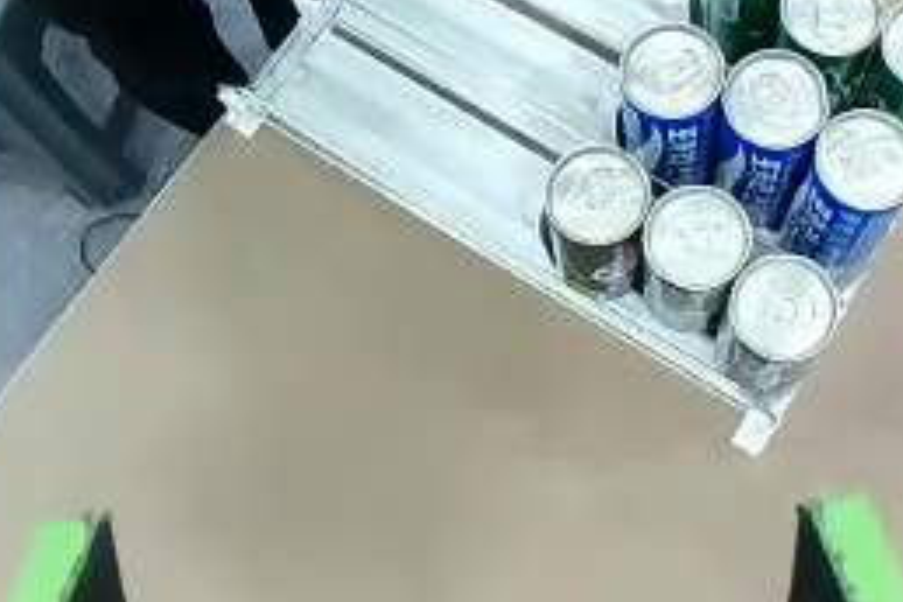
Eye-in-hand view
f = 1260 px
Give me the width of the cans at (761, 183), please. 4.2 centimetres
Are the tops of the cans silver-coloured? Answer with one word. Yes
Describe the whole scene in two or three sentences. A white rack with clear edging sits on a brownish tabletop, with drink cans standing in rows at its right side. Some cans are blue, some are green, and those in the front row have dark or silvery sides. Two green-and-black gripper tips show at the bottom corners, and a grey floor is visible at the left.
